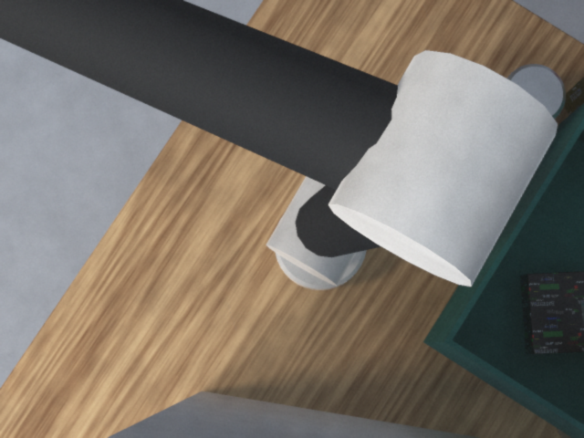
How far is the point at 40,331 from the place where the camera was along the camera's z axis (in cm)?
115.2

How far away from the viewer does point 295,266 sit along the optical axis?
1123 millimetres

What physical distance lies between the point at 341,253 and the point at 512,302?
14.99 inches

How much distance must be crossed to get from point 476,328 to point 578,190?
7.85 inches

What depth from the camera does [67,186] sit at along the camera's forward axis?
179.4 cm

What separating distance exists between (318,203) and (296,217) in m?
0.19

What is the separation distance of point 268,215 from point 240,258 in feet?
0.19

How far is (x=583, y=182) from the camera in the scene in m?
1.16

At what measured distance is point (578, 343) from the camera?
1.10 meters

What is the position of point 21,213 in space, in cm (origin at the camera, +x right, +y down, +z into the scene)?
(-47.9, -0.9, 178.9)

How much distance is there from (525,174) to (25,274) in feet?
4.69

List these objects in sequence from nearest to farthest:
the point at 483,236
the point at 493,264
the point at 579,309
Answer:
the point at 483,236 → the point at 493,264 → the point at 579,309

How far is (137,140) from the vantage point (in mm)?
1803

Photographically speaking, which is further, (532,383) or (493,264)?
(532,383)

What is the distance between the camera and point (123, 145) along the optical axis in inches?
70.95

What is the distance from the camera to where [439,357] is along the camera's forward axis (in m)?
1.14

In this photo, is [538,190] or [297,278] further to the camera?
[297,278]

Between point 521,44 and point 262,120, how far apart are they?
0.76 m

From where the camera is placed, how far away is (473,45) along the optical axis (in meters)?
1.19

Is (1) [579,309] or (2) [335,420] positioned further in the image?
(1) [579,309]

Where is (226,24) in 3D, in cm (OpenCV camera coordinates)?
(-3.4, -10.2, 52.7)

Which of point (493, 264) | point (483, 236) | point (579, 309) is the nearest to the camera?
point (483, 236)

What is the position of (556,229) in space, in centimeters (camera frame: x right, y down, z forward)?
(30.3, 1.2, 115.6)
